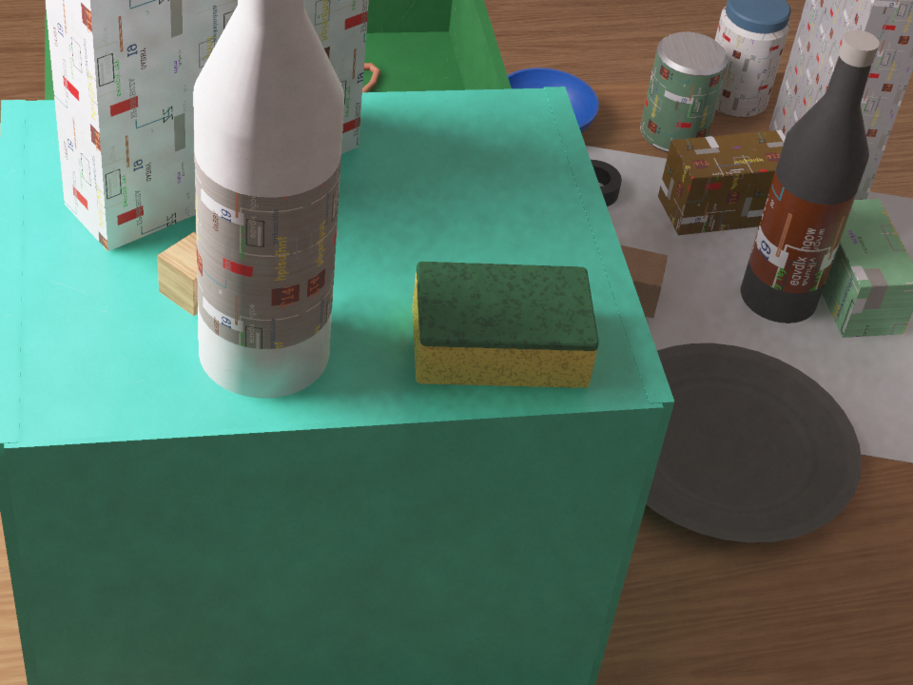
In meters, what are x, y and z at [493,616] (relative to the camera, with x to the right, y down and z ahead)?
(0.024, 0.181, 1.094)

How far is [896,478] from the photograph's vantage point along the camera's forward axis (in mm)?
1466

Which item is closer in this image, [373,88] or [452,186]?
[452,186]

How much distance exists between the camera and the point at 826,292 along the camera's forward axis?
5.295 feet

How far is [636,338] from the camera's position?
100.7cm

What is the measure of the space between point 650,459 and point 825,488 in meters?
0.473

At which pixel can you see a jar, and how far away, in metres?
(750, 53), 1.751 metres

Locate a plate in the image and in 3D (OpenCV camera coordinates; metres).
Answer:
[750, 447], at (0.261, 0.093, 1.468)

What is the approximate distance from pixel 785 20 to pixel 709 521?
2.008 ft

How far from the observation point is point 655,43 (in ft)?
10.419

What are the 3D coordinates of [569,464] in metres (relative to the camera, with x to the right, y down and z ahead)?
(0.068, 0.073, 0.993)

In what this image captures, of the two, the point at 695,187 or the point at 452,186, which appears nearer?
the point at 452,186

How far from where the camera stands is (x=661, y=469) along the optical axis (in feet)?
4.718

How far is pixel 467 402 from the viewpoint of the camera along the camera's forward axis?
95.6cm

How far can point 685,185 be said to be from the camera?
1634mm

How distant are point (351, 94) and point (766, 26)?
783mm

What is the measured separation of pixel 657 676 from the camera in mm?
1294

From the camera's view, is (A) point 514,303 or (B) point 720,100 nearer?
(A) point 514,303

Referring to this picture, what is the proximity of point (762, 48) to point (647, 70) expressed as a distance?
1.378 meters
